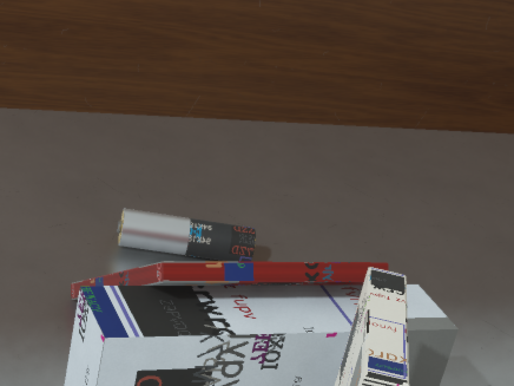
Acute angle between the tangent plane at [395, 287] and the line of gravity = 90°
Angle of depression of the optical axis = 23°
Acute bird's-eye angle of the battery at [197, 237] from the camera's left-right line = 5°
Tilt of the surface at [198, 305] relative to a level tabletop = 0°
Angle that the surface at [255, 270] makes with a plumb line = 34°
